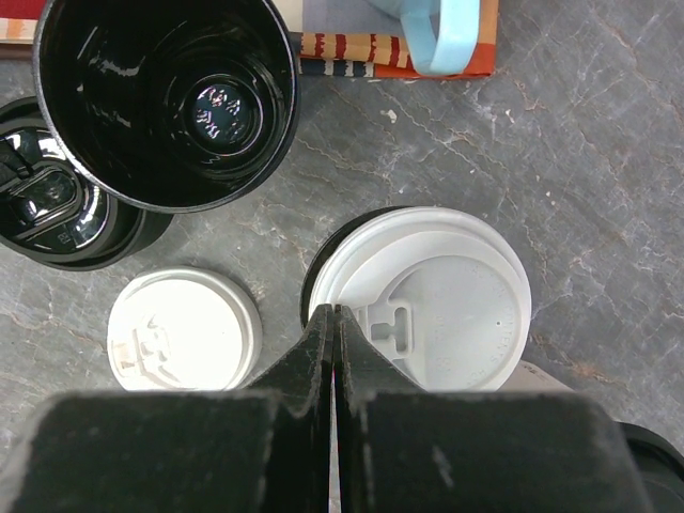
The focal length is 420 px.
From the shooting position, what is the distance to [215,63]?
21.5cm

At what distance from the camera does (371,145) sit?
262 millimetres

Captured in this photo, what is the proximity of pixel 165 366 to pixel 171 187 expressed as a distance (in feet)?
0.43

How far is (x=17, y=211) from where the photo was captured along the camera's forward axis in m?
0.20

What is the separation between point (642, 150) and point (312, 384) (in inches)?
11.92

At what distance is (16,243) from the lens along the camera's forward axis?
0.20 metres

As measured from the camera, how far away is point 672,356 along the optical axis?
0.31 metres

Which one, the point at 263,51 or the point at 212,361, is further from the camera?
the point at 212,361

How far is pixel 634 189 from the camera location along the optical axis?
11.13 inches

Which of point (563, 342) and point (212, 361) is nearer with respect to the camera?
point (212, 361)

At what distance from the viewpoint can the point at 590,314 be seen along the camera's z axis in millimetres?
299

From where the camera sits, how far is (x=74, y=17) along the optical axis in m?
0.14

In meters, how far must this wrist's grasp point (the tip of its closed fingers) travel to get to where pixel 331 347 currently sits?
0.04

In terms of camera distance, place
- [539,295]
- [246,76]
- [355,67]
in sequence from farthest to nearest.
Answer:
[539,295], [355,67], [246,76]

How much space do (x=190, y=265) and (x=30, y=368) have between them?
0.416ft

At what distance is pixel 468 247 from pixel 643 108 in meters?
0.22

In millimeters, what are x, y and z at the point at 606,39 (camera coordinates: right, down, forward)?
(168, -138, 261)

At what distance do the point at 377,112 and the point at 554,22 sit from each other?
0.12m

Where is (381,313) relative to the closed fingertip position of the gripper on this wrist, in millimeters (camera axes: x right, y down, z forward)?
(17, 0, 7)

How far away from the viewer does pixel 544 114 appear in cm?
26.8

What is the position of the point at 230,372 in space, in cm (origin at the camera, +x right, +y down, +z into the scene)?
(-6.7, 7.0, 25.5)

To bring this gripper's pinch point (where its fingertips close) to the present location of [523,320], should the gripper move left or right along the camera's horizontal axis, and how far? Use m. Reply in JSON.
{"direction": "right", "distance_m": 0.073}

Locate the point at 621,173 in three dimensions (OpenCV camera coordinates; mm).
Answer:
(190, -57, 280)

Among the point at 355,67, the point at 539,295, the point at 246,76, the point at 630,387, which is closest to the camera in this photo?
the point at 246,76

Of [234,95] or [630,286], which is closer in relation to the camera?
[234,95]

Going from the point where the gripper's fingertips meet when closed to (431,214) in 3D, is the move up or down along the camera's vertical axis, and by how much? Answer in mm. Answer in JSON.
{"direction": "up", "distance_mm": 37}

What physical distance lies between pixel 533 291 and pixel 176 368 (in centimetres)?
24.2
